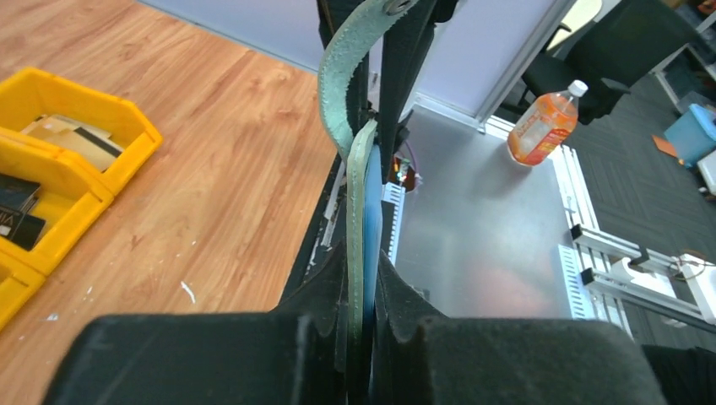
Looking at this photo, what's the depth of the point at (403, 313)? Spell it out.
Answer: Eight centimetres.
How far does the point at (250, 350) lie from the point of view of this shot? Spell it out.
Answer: Three centimetres.
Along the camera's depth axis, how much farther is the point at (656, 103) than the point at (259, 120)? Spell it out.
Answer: Three hundred eighteen centimetres.
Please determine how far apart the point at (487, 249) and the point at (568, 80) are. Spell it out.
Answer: Two hundred sixteen centimetres.
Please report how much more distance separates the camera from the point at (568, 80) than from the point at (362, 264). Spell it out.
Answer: Two hundred twenty-one centimetres.
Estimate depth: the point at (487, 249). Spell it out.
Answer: Sixty-seven centimetres.
